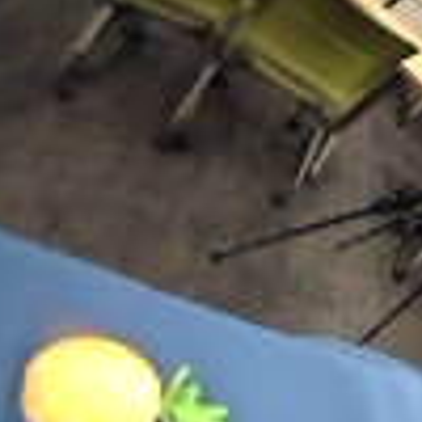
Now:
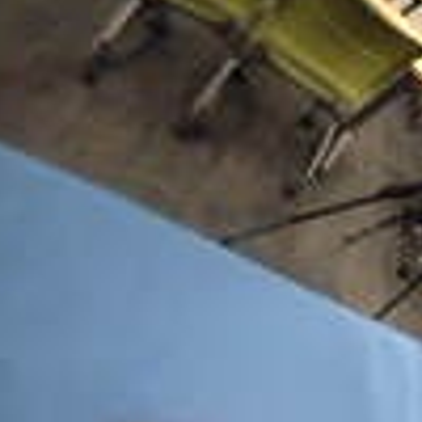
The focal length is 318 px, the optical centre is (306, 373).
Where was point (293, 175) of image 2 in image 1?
[281, 182]
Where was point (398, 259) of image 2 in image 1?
[393, 262]
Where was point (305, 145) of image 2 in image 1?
[292, 150]
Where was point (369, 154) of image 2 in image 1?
[357, 154]
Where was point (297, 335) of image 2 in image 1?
[297, 392]
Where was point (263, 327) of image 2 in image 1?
[261, 389]
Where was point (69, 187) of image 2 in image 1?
[35, 254]
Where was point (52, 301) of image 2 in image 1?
hidden
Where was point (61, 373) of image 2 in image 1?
out of view
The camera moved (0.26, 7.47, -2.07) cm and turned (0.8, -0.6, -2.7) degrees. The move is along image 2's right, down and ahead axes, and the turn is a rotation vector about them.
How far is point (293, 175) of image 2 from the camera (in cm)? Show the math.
Same point in image 1: (281, 182)
Lens distortion: too large to triangulate
Depth ≈ 127.5 cm
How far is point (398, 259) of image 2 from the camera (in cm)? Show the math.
Same point in image 1: (393, 262)
Lens distortion: too large to triangulate
Depth ≈ 164.1 cm
